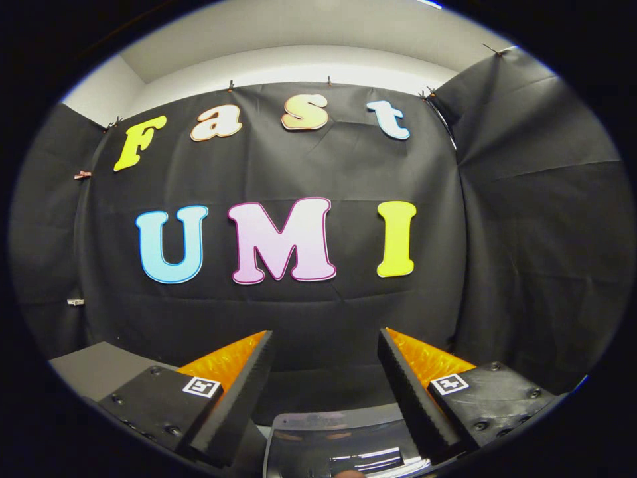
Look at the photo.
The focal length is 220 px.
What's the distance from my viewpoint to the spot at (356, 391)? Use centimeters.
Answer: 66.2 cm, roughly.
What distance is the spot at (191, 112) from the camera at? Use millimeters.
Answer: The spot at (191, 112) sits about 785 mm away.
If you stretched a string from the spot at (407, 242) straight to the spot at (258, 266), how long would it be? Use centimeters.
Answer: Roughly 54.8 cm.
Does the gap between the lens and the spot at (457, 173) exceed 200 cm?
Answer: no
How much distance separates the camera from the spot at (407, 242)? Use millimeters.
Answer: Estimated at 768 mm.
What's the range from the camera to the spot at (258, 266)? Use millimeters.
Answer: Around 722 mm.
